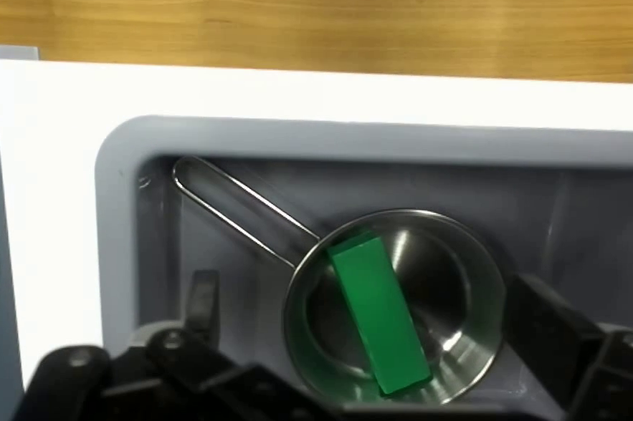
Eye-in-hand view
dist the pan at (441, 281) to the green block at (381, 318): 4.1 centimetres.
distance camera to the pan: 29.2 centimetres.
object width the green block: 3.0 centimetres.
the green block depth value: 28.4 centimetres.
